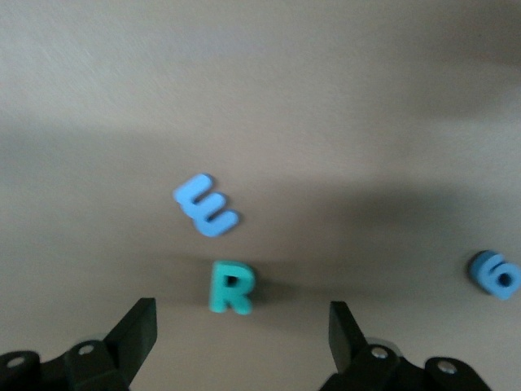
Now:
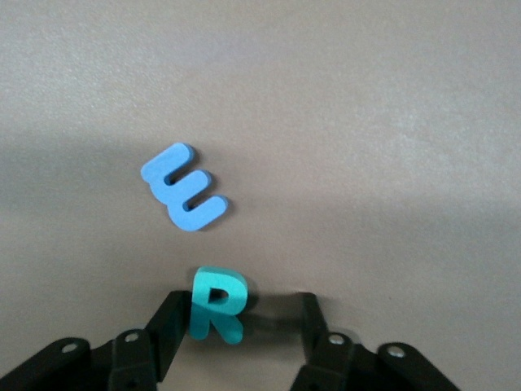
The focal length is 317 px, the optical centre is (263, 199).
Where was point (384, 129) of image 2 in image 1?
[349, 158]
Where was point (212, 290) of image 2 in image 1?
[227, 277]
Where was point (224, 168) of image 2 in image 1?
[234, 189]
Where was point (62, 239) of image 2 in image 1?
[113, 245]
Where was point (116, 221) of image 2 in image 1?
[153, 230]
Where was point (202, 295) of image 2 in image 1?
[218, 280]
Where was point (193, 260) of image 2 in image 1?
[212, 255]
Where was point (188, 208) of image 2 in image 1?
[208, 220]
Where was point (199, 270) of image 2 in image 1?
[216, 263]
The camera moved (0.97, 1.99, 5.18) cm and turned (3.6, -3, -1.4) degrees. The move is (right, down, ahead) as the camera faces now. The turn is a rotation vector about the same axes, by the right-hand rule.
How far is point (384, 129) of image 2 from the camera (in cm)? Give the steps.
In image 1: (349, 158)
Lens distortion: small
Corrected for the turn = (349, 158) rotated by (-3.6, 3, 1.4) degrees = (367, 180)
Parallax in y = 180 - 129 = 51 px
Pixels from centre = 180 - 199 = -19 px
Depth = (focal length * move down - pixels from centre * move ahead) / parallax = (317 * 1.99 - (-19) * 5.18) / 51 = (630.83 - (-98.42)) / 51 = 729.25 / 51 = 14.3 cm
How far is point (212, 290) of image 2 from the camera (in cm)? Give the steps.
In image 1: (227, 277)
Lens distortion: small
Corrected for the turn = (227, 277) rotated by (-3.6, 3, 1.4) degrees = (241, 297)
Parallax in x = 241 - 212 = 29 px
Pixels from centre = 241 - 263 = -22 px
Depth = (focal length * move right - pixels from centre * move ahead) / parallax = (317 * 0.97 - (-22) * 5.18) / 29 = (307.49 - (-113.96)) / 29 = 421.45 / 29 = 14.5 cm
